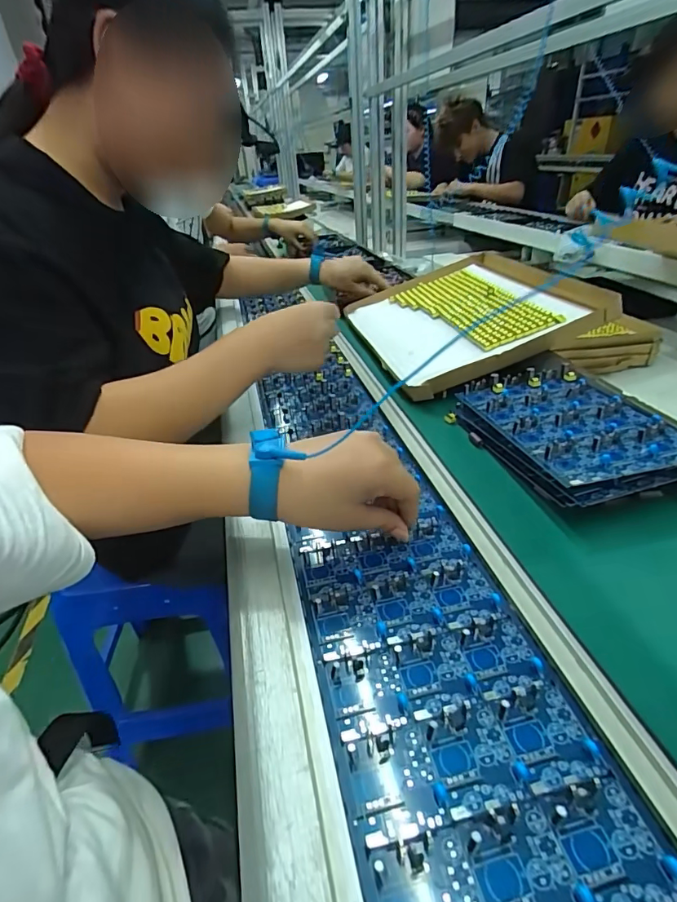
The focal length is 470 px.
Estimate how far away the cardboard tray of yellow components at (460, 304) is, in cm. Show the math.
Endpoints: (393, 379), (607, 291)
Actual size ≈ 33.6 cm
Size in pixels = √((607 - 393)² + (379 - 291)²) = 231 px
Depth = focal length × actual size / size in pixels = 470 × 33.6 / 231 = 68.4 cm
